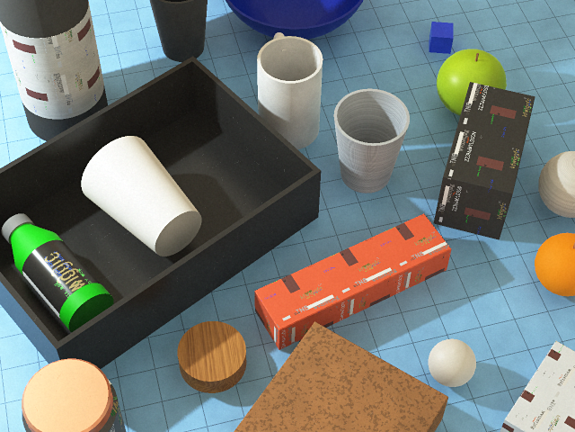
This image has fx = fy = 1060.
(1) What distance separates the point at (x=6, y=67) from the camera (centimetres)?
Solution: 119.5 centimeters
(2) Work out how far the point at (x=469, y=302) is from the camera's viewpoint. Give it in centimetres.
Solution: 101.6 centimeters
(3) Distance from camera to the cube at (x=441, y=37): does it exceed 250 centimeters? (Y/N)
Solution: N
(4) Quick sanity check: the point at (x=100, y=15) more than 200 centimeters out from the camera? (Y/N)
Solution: N
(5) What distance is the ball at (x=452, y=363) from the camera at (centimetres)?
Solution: 93.2 centimeters
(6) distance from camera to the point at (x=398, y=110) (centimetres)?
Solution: 105.5 centimeters
